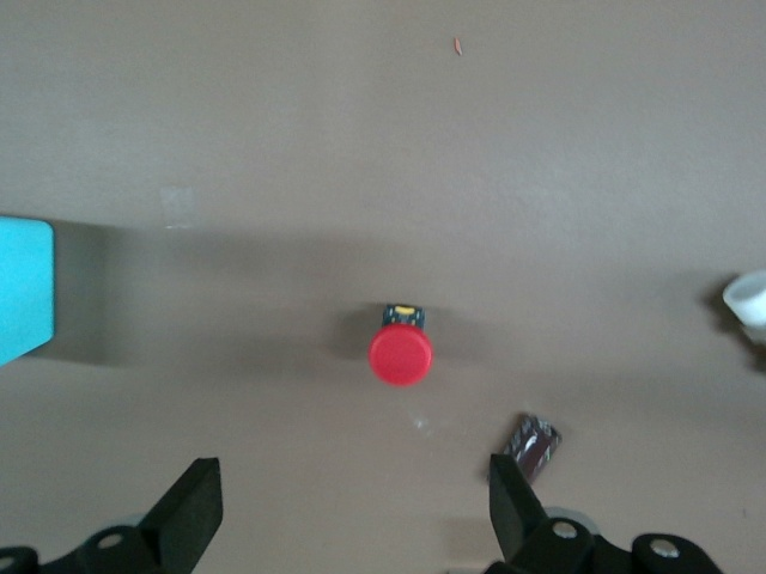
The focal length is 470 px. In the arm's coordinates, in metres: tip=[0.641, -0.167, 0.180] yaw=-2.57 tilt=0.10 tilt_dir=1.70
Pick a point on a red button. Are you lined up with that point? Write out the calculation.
Red button: pixel (399, 354)
Going straight down, the gripper lands at: (377, 363)
Offset right in the picture ≈ 0.013 m
Offset up in the picture ≈ 0.005 m
Picture right, in the arm's axes = (cos(yaw), sin(yaw)) = (cos(-2.57), sin(-2.57)) = (-0.841, -0.541)
Picture up, in the arm's axes = (-sin(yaw), cos(yaw)) = (0.541, -0.841)
Move = offset right × picture right + offset up × picture up = 0.013 × (-0.841, -0.541) + 0.005 × (0.541, -0.841) = (-0.008, -0.011) m
Target = tip + move = (0.641, -0.167) + (-0.008, -0.011) = (0.633, -0.178) m
Length of the move = √((-0.008)² + (-0.011)²) = 0.014 m
Lined up (within 0.02 m)? 0.014 < 0.02, so yes
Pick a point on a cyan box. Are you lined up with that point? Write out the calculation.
Cyan box: pixel (24, 287)
Going straight down, the gripper lands at: (377, 363)
Offset right in the picture ≈ -0.248 m
Offset up in the picture ≈ 0.043 m
Picture right, in the arm's axes = (cos(yaw), sin(yaw)) = (cos(-2.57), sin(-2.57)) = (-0.841, -0.541)
Picture up, in the arm's axes = (-sin(yaw), cos(yaw)) = (0.541, -0.841)
Move = offset right × picture right + offset up × picture up = -0.248 × (-0.841, -0.541) + 0.043 × (0.541, -0.841) = (0.232, 0.098) m
Target = tip + move = (0.641, -0.167) + (0.232, 0.098) = (0.873, -0.069) m
Length of the move = √(0.232² + 0.098²) = 0.252 m
Lined up (within 0.02 m)? 0.252 ≥ 0.02, so no
